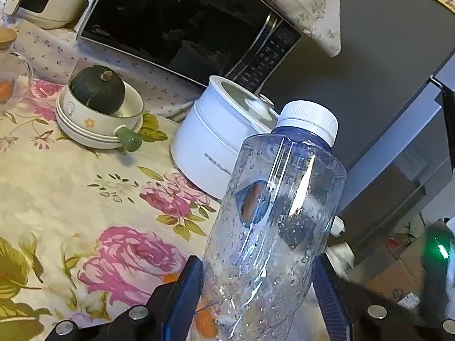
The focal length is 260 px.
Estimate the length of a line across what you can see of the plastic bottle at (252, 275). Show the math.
Real size ≈ 5.3 cm
Endpoints: (203, 257), (306, 295)
Size in the image = √((306 − 203)² + (295 − 257)²) = 110 px
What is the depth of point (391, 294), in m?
1.176
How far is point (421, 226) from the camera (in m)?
2.307
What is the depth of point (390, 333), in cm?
6.4
